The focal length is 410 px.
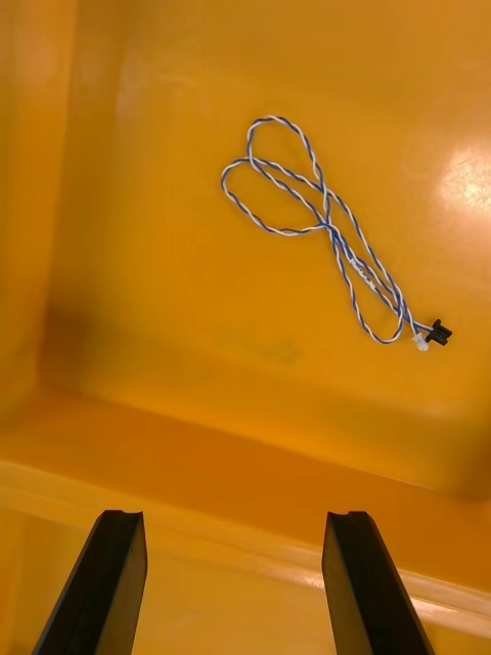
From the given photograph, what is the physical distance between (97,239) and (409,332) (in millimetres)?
181

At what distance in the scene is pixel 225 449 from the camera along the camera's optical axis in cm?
24.9

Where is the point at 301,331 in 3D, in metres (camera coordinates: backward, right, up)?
(-0.230, 0.037, -0.002)

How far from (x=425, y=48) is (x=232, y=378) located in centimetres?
19.0

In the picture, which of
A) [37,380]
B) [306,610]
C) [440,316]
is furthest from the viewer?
[306,610]

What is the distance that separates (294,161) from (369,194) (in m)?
0.04

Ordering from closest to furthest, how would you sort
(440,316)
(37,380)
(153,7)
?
1. (153,7)
2. (440,316)
3. (37,380)

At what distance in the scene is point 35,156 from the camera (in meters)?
0.19

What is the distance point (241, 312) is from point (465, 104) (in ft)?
0.48

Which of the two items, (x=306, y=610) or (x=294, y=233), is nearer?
(x=294, y=233)

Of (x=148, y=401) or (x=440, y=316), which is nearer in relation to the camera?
(x=440, y=316)

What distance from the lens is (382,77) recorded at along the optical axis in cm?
18.5

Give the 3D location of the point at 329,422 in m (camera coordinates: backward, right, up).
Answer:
(-0.249, 0.057, -0.059)

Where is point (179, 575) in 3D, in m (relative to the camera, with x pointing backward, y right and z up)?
(-0.303, -0.043, -0.188)

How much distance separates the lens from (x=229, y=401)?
249mm

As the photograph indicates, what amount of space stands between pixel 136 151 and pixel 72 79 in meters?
0.04

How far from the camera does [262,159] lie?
20.1cm

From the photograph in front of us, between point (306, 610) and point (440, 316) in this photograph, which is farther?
point (306, 610)

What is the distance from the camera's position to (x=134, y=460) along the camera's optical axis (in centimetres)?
22.1

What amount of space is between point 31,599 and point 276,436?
25.6 centimetres

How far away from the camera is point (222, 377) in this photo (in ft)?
0.80

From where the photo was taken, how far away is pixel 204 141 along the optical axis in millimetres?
201

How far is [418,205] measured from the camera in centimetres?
20.2
